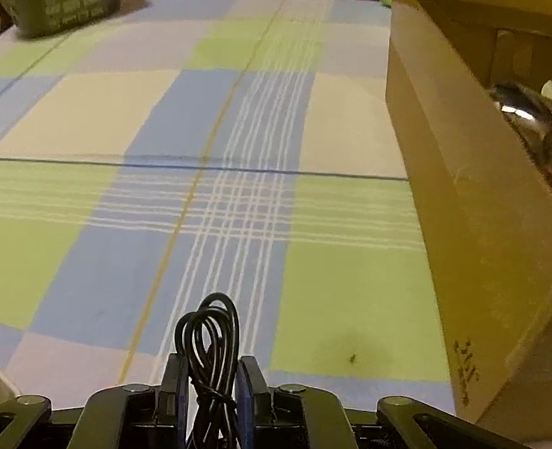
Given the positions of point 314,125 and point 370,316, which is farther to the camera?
point 314,125

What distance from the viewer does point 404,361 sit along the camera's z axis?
248 millimetres

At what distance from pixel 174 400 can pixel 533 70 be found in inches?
17.96

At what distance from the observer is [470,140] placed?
21.7cm

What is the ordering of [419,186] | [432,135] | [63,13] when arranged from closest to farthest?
1. [432,135]
2. [419,186]
3. [63,13]

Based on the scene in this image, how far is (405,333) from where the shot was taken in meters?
0.262

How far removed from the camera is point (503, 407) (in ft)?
0.593

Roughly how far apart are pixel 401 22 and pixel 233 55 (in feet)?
0.779

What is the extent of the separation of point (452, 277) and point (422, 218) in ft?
0.254

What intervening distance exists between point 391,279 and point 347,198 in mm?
78

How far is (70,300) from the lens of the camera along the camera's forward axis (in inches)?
10.90

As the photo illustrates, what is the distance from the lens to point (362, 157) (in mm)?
387

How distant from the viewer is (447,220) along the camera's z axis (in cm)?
26.1

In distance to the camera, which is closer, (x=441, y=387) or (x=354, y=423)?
(x=354, y=423)

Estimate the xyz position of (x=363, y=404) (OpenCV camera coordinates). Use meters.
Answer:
(0.046, 0.089, 0.229)

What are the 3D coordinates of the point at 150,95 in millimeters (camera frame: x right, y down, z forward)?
(-125, -133, 471)

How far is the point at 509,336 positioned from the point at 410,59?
226 mm

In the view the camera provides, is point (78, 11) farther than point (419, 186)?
Yes

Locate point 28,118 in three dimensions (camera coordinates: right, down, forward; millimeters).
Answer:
(-254, -115, 450)

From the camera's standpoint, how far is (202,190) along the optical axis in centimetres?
35.7

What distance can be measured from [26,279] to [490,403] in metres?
0.280

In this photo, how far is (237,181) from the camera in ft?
1.194

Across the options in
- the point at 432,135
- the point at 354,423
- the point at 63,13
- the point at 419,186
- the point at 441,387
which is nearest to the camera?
the point at 354,423
